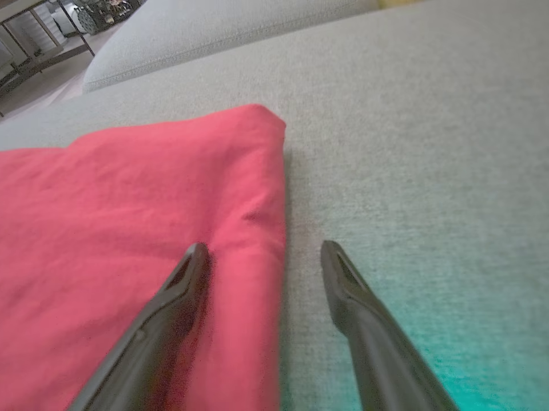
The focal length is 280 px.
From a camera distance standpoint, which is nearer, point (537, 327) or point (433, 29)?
point (537, 327)

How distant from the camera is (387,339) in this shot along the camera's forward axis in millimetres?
65

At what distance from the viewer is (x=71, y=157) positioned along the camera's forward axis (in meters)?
0.125

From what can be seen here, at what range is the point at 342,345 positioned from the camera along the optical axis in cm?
8.4

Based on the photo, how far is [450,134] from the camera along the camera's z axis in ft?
0.419

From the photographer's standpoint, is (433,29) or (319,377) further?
(433,29)

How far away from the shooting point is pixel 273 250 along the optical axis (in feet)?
0.313

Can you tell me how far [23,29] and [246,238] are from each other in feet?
11.685

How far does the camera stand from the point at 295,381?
0.081 m

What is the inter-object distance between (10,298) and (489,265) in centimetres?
16.3

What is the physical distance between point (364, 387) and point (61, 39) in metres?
3.814

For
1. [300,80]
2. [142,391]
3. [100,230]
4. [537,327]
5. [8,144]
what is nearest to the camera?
[142,391]

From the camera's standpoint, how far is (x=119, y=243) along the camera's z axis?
0.329 ft

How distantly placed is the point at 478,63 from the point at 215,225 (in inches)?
6.53

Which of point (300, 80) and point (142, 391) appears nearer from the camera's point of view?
point (142, 391)

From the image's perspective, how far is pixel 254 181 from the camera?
10.8cm

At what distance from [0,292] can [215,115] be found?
0.356 feet

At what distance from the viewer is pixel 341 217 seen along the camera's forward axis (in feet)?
0.367

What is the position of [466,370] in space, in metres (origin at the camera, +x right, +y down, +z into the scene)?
(0.052, 0.045, 0.074)

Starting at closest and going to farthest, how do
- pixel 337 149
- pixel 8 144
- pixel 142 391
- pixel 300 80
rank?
pixel 142 391 → pixel 337 149 → pixel 300 80 → pixel 8 144

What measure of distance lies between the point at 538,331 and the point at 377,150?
0.085m

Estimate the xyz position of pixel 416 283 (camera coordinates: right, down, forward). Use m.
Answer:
(0.046, 0.025, 0.091)

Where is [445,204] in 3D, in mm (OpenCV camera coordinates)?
(63, 0, 106)
